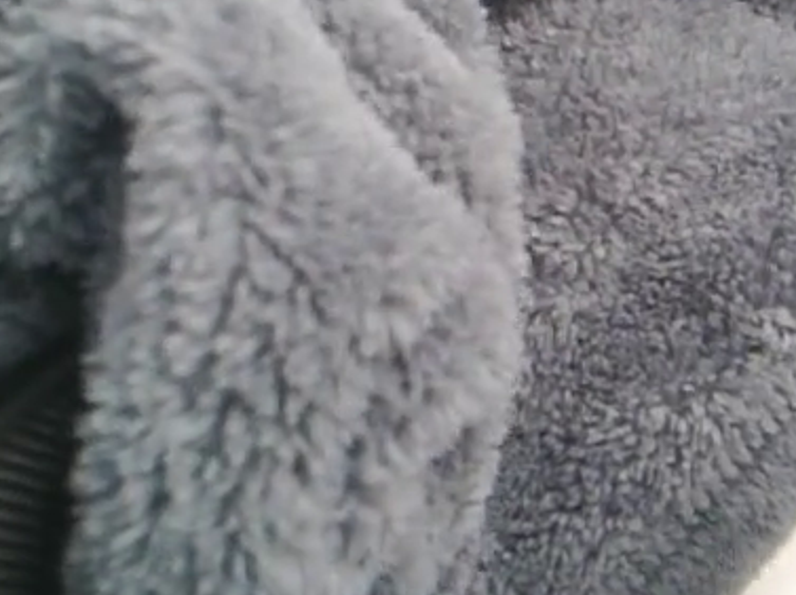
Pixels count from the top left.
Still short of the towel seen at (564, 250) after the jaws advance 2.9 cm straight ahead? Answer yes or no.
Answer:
Yes.
